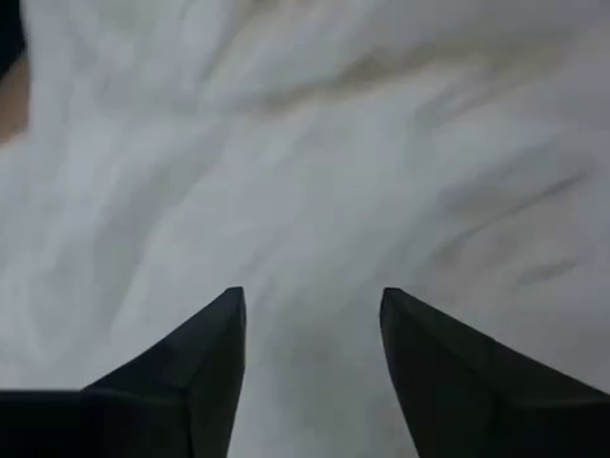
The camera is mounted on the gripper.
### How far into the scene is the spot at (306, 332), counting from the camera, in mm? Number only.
165

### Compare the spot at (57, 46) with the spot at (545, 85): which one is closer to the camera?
spot at (545, 85)

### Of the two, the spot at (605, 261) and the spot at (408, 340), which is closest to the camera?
spot at (408, 340)

